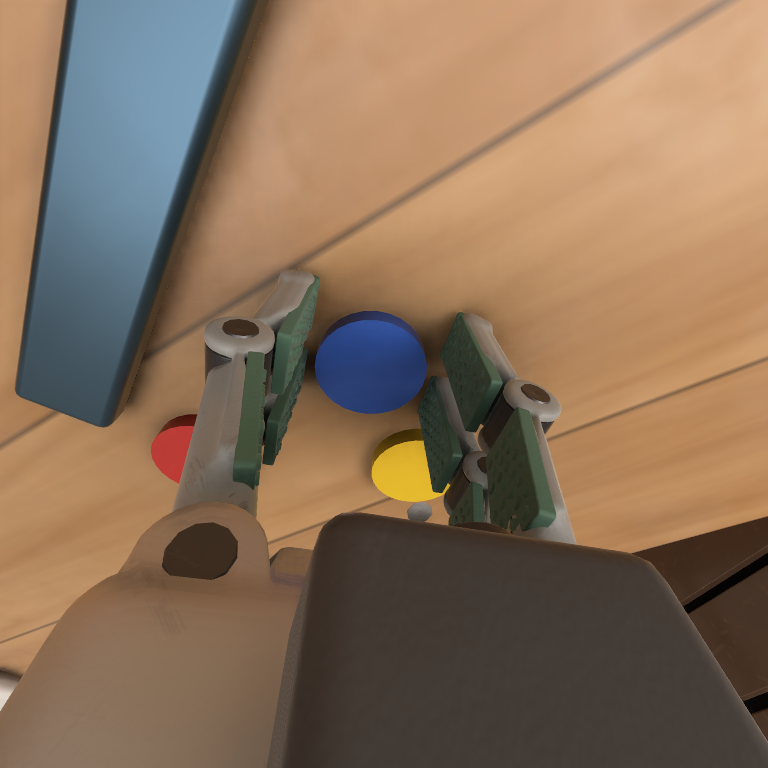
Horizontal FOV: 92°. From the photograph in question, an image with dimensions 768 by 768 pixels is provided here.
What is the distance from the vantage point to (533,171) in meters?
0.11

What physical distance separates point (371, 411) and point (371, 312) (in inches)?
1.69

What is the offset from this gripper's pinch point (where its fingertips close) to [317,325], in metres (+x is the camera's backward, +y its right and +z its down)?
(-0.007, -0.022, -0.019)

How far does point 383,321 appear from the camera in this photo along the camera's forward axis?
0.13 meters

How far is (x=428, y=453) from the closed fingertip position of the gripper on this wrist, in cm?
3.7

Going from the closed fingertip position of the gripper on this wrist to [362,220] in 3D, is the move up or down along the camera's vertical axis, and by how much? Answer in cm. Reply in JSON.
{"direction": "up", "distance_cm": 5.0}

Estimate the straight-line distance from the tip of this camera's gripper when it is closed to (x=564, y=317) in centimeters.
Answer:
7.7

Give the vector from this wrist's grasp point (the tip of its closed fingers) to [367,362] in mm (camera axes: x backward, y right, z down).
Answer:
(-8, -3, -5)

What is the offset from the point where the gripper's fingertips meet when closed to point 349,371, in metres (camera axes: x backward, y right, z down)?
(-0.010, -0.010, -0.001)

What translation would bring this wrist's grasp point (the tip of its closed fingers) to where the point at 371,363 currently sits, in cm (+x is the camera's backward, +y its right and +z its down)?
(-0.8, -0.1, -0.4)

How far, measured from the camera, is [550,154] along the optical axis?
0.11 meters

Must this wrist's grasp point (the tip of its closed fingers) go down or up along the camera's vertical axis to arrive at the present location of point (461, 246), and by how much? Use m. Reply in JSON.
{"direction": "up", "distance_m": 0.044}

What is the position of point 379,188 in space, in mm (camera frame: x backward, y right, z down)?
(-116, -1, -61)

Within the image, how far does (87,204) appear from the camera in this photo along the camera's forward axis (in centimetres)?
10.4

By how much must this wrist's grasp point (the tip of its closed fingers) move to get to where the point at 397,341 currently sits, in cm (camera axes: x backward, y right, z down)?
(-0.3, 0.9, -1.2)

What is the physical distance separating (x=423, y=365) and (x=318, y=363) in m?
0.04

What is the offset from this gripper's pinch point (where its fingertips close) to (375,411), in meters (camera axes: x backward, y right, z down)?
(-0.022, 0.000, 0.015)

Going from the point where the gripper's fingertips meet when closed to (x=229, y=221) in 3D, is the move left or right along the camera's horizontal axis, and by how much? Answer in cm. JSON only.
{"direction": "left", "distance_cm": 4.7}

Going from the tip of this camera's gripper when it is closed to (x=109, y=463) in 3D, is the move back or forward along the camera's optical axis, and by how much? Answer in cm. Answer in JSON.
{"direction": "forward", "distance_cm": 4.9}

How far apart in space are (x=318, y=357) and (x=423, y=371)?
41mm
